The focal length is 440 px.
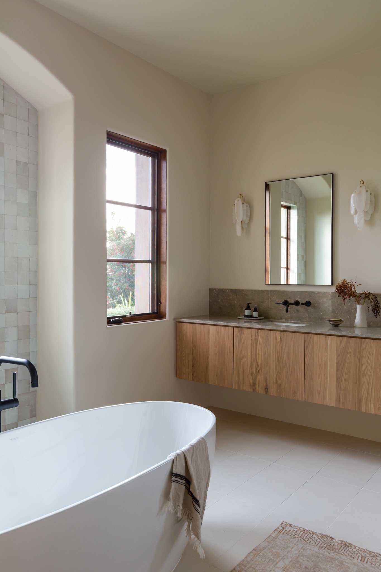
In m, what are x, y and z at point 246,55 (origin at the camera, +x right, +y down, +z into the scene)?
(0.46, -1.88, 3.57)

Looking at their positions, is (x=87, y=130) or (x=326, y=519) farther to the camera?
(x=87, y=130)

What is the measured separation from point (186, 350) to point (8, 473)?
212 cm

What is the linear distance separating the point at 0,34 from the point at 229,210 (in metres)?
2.37

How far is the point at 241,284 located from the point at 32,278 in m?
1.92

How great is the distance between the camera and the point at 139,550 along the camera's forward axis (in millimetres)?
1614

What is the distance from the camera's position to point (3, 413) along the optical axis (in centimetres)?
299

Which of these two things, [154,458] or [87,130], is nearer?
[154,458]

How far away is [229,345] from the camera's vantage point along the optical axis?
11.9 ft

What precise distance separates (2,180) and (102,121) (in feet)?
2.78

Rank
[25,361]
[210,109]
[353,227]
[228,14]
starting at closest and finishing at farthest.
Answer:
[25,361]
[228,14]
[353,227]
[210,109]

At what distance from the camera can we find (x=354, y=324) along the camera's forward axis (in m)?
3.47

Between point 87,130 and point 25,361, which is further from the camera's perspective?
point 87,130

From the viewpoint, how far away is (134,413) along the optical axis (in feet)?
8.13

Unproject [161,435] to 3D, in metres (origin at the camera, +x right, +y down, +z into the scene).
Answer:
(-0.17, 0.84, 2.48)

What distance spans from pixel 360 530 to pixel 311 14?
3215mm

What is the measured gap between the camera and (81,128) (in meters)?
3.12

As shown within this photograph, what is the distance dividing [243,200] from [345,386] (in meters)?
1.97

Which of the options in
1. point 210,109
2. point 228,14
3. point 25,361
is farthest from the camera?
point 210,109

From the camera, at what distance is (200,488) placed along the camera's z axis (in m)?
1.82

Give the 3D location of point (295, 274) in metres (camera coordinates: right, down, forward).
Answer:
(0.92, -0.10, 3.82)

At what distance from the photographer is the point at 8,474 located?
6.48 feet

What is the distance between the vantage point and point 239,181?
13.8ft
